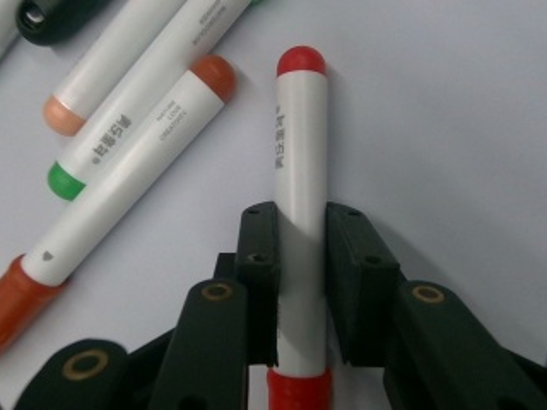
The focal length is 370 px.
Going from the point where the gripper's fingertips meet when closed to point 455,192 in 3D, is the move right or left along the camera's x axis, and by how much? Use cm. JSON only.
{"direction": "right", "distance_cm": 4.6}

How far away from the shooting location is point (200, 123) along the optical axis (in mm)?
116

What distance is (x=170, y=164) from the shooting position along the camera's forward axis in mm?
120

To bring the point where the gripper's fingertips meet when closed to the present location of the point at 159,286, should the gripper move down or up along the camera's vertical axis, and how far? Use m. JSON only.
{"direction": "down", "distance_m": 0.020}

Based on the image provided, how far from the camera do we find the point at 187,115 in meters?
0.114

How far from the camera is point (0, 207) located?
0.135 meters

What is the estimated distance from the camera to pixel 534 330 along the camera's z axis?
0.101m

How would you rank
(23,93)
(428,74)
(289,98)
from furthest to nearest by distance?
1. (23,93)
2. (428,74)
3. (289,98)

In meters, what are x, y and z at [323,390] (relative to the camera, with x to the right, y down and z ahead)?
(0.012, 0.044, 0.087)

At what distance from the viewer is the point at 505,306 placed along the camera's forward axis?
103 millimetres

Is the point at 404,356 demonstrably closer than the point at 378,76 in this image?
Yes

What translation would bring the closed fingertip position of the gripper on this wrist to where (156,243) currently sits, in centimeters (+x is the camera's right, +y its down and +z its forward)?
(-4.4, 0.6, 1.0)

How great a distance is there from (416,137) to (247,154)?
5.1 centimetres

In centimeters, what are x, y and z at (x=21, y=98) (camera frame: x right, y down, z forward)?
(-9.6, -4.1, 13.8)

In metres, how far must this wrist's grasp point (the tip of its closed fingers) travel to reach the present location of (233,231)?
0.019

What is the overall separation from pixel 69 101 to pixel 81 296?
66 mm

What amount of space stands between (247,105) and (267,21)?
1.15 inches

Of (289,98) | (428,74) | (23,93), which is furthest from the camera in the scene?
(23,93)

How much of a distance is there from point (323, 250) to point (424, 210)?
0.037 meters

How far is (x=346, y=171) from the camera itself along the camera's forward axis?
114 millimetres

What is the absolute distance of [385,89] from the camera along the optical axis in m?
0.114

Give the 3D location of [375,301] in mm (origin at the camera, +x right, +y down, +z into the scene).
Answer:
(19, 18, 71)

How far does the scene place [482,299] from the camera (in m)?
0.104

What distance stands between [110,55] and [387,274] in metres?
0.108

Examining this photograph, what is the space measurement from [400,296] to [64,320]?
114mm

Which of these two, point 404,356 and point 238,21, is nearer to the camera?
point 404,356

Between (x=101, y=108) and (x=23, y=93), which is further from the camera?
(x=23, y=93)
